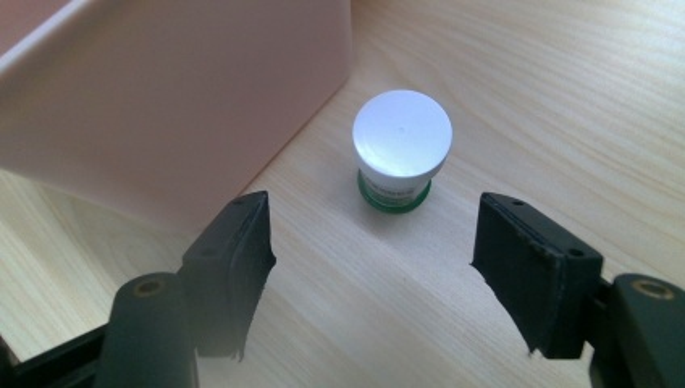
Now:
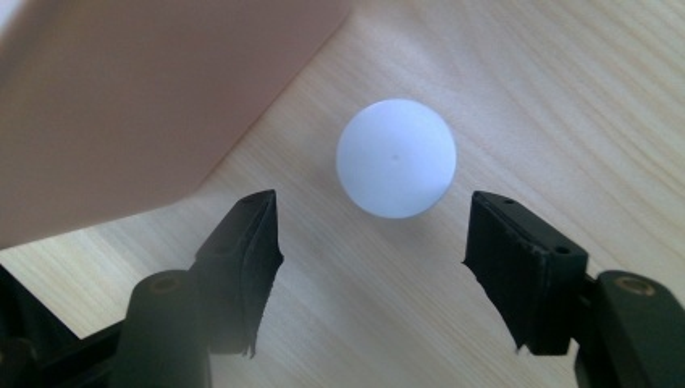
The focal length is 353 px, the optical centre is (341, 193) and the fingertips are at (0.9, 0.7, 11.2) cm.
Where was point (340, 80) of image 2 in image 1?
[346, 123]
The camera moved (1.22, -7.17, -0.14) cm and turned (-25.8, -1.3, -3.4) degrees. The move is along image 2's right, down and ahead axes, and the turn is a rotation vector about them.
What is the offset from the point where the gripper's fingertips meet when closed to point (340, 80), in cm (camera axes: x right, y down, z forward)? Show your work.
Same point in image 1: (346, 123)
Lens distortion: small
With the camera's turn undone = (346, 123) rotated by (25.8, 1.3, 3.4) degrees = (367, -72)
Parallax in y = -72 - 80 = -152 px
Pixels from centre = -72 - 193 = -265 px
Depth = (focal length · move down - pixels from centre · move ahead) / parallax = (353 · (-7.17) - (-265) · (-0.14)) / (-152) = (-2531.01 - 37.1) / (-152) = -2568.11 / (-152) = 16.9 cm
Right of the camera = (x - centre x) · depth / focal length = (340 - 341) · 16.9 / 353 = 0.0 cm
Down from the camera = (y - centre y) · depth / focal length = (80 - 193) · 16.9 / 353 = -5.4 cm
Offset = (right, down, depth) - fingertips = (0.0, -5.4, 16.9) - (0.9, 0.7, 11.2) = (-0.9, -6.1, 5.7) cm
Is that point where the fingertips would close? no
